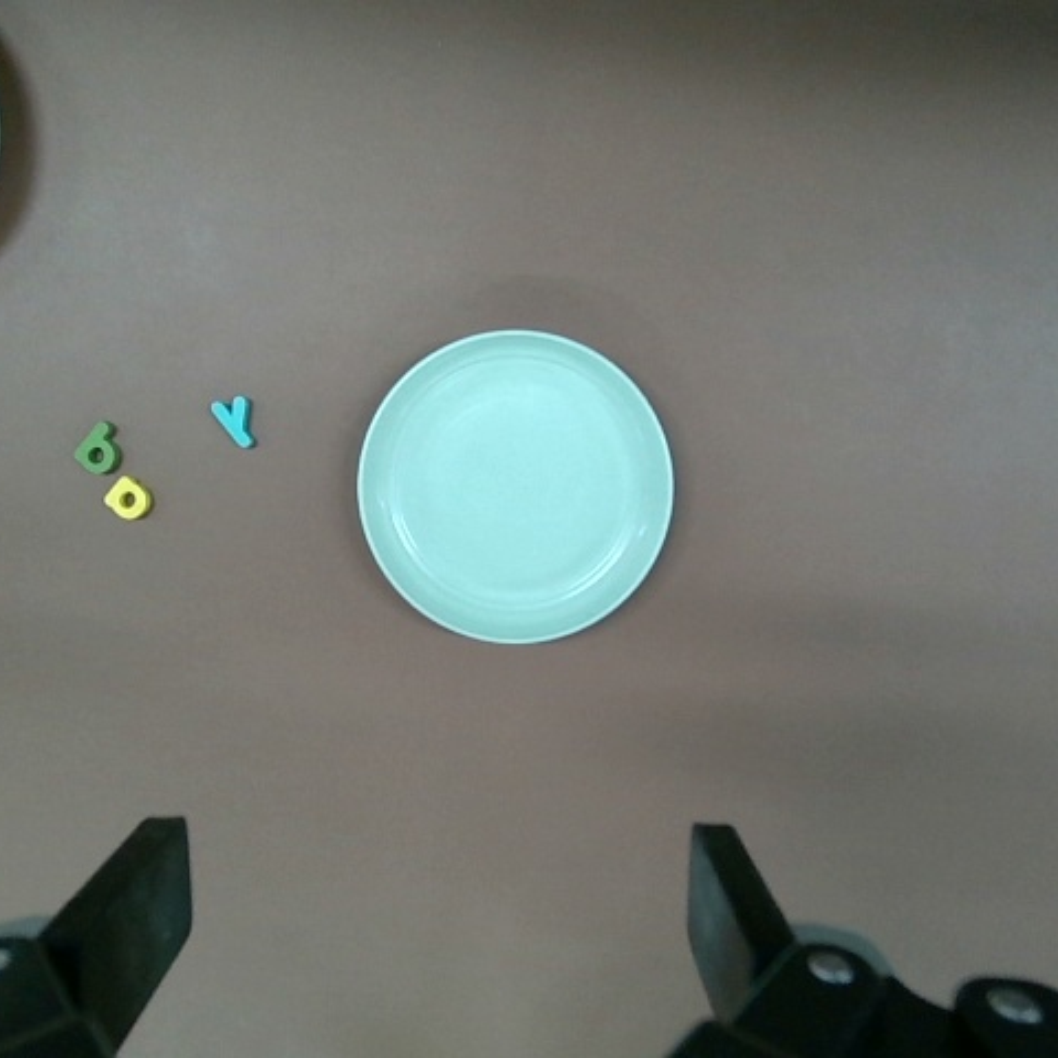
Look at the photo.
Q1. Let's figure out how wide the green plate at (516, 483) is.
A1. about 20.1 centimeters

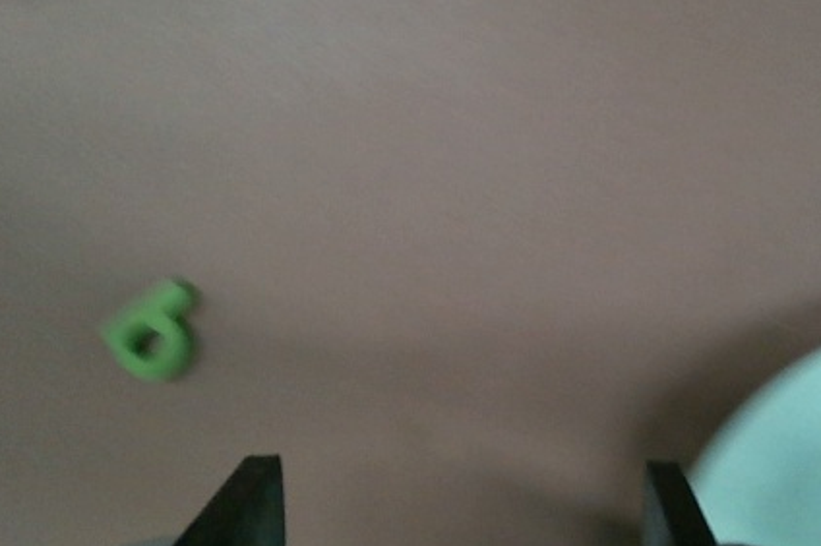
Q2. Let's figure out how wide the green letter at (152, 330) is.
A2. about 2.8 centimeters

